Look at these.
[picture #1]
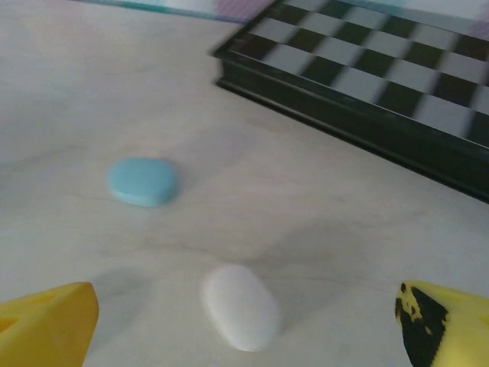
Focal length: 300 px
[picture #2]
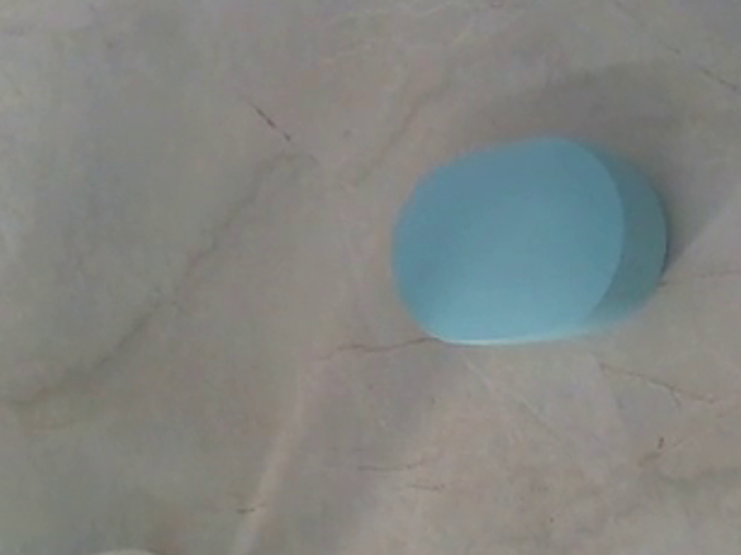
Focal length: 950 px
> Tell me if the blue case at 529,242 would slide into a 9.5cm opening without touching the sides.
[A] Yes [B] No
A
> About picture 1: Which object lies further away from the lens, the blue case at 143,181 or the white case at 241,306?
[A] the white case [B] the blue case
B
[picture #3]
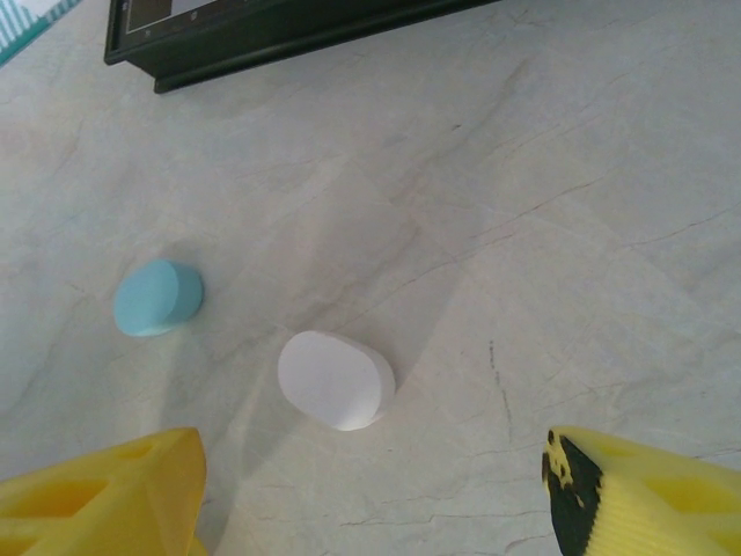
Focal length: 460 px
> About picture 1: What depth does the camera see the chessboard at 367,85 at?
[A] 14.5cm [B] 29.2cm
B
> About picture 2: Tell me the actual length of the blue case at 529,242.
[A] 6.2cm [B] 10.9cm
A
